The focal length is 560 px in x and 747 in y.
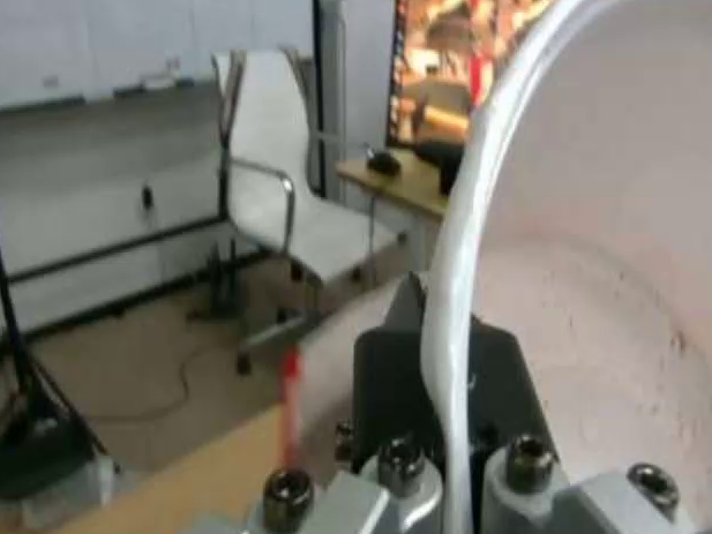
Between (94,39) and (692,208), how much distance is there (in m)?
2.640

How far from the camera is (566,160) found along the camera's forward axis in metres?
0.218

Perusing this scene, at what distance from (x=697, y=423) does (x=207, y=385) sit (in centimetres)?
232.2

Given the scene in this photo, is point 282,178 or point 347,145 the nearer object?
point 282,178

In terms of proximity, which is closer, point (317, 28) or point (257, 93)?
point (257, 93)

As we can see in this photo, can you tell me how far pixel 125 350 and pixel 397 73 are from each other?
184.5 centimetres

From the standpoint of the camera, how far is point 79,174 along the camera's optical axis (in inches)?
105.81

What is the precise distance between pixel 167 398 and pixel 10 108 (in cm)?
105.2

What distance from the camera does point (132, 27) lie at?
254.1cm

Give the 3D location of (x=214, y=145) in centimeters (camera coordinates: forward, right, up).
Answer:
(311.8, -76.5, 49.1)

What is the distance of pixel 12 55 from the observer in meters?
2.263

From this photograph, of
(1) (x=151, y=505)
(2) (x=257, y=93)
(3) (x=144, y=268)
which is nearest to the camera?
(1) (x=151, y=505)

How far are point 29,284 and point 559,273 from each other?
9.357 ft

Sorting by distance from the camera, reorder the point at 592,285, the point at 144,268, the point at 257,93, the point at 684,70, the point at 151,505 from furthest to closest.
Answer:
the point at 144,268
the point at 257,93
the point at 151,505
the point at 592,285
the point at 684,70

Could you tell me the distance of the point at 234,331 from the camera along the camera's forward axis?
2.769m

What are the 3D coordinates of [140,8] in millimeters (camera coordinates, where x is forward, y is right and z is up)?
(2552, -944, 849)

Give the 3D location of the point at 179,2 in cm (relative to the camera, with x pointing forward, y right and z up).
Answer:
(266.6, -80.6, 90.7)

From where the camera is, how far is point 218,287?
9.874ft

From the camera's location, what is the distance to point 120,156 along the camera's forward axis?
9.173 ft

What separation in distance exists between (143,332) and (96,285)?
1.003 feet

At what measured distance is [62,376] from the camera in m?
2.434

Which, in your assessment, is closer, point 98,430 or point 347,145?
point 98,430

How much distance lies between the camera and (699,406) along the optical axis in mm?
226
